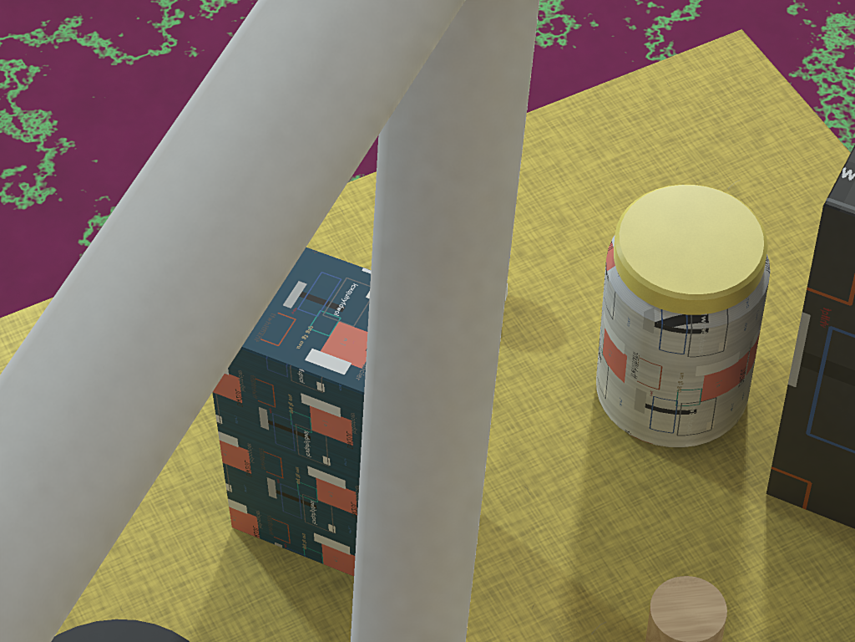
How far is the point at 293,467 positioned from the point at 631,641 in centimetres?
18.7

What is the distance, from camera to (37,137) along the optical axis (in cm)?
223.3

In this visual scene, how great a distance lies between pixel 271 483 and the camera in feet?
3.46

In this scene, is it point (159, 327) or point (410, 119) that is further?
point (410, 119)

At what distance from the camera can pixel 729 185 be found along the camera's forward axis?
4.096ft

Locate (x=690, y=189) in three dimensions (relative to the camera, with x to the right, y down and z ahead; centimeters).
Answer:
(13.0, -6.5, 108.0)

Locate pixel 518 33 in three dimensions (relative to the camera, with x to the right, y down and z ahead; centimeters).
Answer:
(2.3, -7.3, 55.4)

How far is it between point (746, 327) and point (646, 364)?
0.05m

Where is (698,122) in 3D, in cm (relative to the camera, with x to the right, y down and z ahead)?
(15.9, -11.6, 127.9)

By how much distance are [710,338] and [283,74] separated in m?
0.60

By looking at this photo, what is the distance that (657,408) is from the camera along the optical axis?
110.4 cm

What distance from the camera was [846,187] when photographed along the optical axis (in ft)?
3.11

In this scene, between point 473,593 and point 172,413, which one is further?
point 473,593

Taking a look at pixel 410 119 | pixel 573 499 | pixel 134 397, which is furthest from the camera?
pixel 573 499

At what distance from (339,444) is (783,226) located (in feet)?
1.15

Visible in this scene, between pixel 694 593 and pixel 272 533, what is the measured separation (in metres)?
0.21

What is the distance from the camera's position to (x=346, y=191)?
1248 millimetres

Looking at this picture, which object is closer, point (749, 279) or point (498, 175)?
point (498, 175)

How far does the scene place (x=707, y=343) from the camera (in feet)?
3.48

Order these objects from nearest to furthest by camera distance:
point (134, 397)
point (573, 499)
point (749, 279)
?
point (134, 397) → point (749, 279) → point (573, 499)

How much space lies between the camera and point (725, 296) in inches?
40.96

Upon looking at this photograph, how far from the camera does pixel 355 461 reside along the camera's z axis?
3.299 ft

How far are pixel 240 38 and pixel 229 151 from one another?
32 mm
